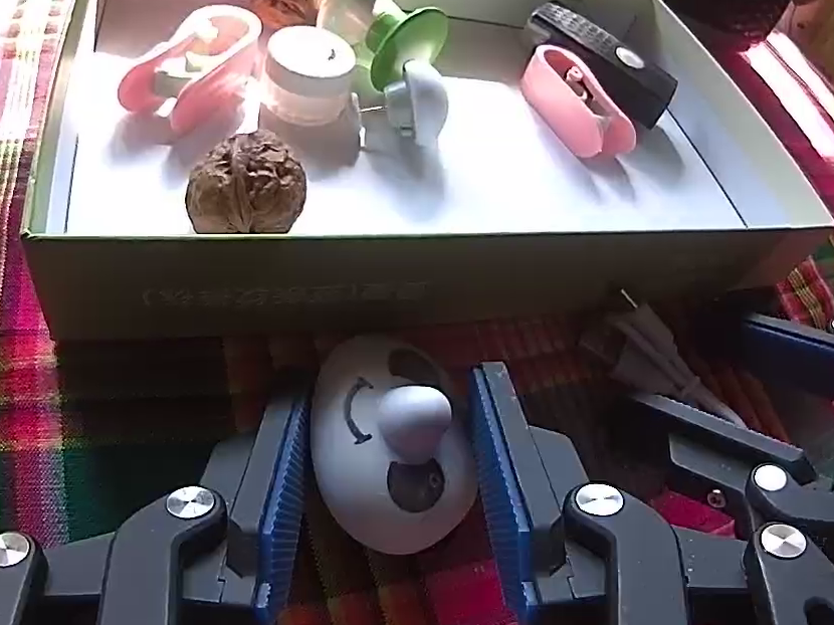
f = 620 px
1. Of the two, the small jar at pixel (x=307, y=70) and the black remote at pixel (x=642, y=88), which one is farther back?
black remote
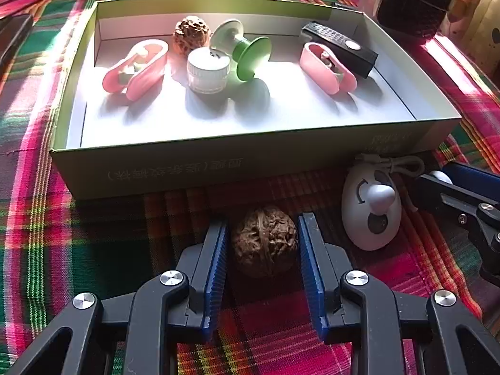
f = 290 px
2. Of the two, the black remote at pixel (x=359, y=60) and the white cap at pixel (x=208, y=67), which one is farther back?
black remote
